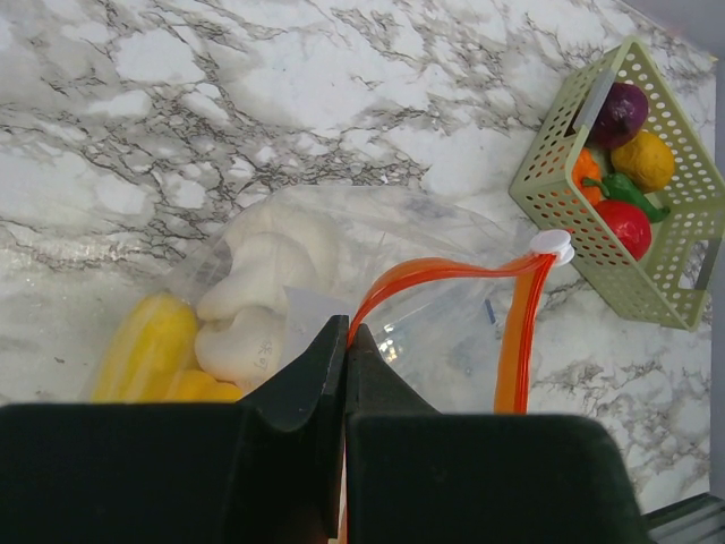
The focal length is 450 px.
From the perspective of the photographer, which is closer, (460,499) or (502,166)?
(460,499)

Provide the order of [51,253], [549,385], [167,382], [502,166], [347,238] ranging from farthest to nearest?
[549,385] > [502,166] > [347,238] > [51,253] > [167,382]

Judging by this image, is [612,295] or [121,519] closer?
[121,519]

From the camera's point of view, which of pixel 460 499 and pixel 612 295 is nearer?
pixel 460 499

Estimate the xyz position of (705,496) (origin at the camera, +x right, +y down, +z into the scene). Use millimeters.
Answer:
(545, 352, 705)

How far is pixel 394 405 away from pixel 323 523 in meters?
0.024

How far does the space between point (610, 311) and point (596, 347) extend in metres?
0.054

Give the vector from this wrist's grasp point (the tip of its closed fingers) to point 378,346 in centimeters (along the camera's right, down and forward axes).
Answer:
(1.8, 4.3, 24.7)

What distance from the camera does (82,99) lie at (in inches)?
11.54

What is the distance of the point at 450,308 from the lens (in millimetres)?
427

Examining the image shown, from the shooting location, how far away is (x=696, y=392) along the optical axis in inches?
27.35

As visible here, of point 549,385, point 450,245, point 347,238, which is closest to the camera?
point 347,238

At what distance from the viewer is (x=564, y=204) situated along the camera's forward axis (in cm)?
44.7

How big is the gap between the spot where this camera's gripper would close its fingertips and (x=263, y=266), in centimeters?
12.9

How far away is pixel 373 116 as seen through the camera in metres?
0.405

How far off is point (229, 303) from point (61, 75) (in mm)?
193

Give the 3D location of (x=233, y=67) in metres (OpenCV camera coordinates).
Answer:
(-0.103, -0.163, 0.343)

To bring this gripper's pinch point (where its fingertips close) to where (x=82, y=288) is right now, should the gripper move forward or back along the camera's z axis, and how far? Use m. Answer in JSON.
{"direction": "forward", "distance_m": 0.144}

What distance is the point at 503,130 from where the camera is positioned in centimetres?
48.8

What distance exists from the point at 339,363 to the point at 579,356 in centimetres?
52.9

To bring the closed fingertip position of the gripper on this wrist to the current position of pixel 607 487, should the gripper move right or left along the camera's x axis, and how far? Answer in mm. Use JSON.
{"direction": "right", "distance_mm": 23}

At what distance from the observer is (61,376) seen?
0.286 metres

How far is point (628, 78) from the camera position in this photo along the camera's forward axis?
1.667 ft

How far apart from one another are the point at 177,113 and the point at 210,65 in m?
0.047

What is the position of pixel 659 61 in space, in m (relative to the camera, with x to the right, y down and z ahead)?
(0.436, -0.320, 0.650)

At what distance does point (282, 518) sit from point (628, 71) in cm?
60.5

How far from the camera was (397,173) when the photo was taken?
417 mm
